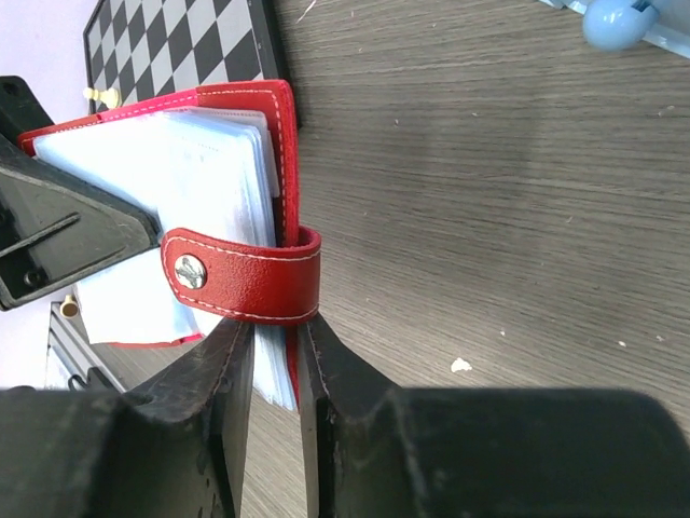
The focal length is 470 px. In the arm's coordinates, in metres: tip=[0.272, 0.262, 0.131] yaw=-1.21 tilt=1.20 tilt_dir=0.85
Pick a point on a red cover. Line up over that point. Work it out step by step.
Red cover: pixel (260, 288)
Going straight down, the gripper lands at: (463, 309)
Gap right in the picture ≈ 0.021 m (measured in the arm's xy plane; from this camera angle, the point appears left of the landing spot)
Gap up in the picture ≈ 0.007 m
Picture right, in the arm's axes = (cos(yaw), sin(yaw)) = (cos(-1.21), sin(-1.21)) = (0.353, -0.936)
Picture up, in the arm's axes = (-sin(yaw), cos(yaw)) = (0.936, 0.353)
Move = gap right * picture right + gap up * picture up = 0.021 * (0.353, -0.936) + 0.007 * (0.936, 0.353) = (0.014, -0.017) m
New position = tip + move = (0.272, 0.262) + (0.014, -0.017) = (0.286, 0.245) m
Distance to move = sqrt(0.014^2 + (-0.017)^2) = 0.022 m
Lined up before the move (within 0.02 m)? 0.022 >= 0.02, so no
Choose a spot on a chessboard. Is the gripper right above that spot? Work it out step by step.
Chessboard: pixel (165, 45)
Going straight down, the gripper lands at: (463, 309)
Gap right in the picture ≈ -0.255 m
Gap up in the picture ≈ 0.229 m
Picture right, in the arm's axes = (cos(yaw), sin(yaw)) = (cos(-1.21), sin(-1.21)) = (0.353, -0.936)
Picture up, in the arm's axes = (-sin(yaw), cos(yaw)) = (0.936, 0.353)
Move = gap right * picture right + gap up * picture up = -0.255 * (0.353, -0.936) + 0.229 * (0.936, 0.353) = (0.124, 0.320) m
New position = tip + move = (0.272, 0.262) + (0.124, 0.320) = (0.396, 0.582) m
Distance to move = sqrt(0.124^2 + 0.320^2) = 0.343 m
Lined up (within 0.02 m)? 0.343 >= 0.02, so no
